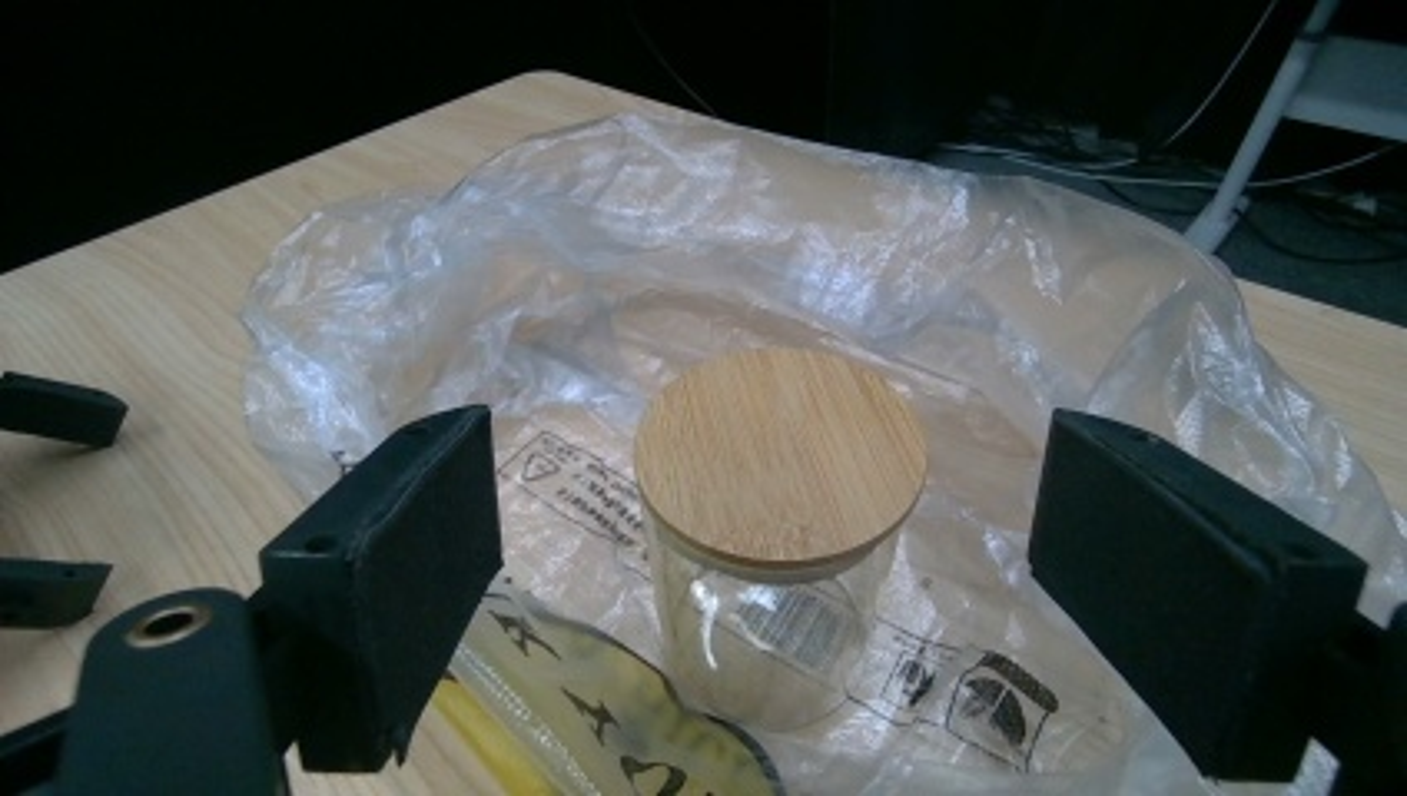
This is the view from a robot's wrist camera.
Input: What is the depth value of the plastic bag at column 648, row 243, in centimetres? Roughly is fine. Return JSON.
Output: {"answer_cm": 28}
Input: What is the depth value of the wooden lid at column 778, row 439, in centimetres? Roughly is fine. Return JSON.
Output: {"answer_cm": 17}
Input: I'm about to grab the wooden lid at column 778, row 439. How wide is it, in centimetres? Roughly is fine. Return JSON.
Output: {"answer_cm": 6}
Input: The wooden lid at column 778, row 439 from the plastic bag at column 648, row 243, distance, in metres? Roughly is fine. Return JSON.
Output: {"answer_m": 0.13}
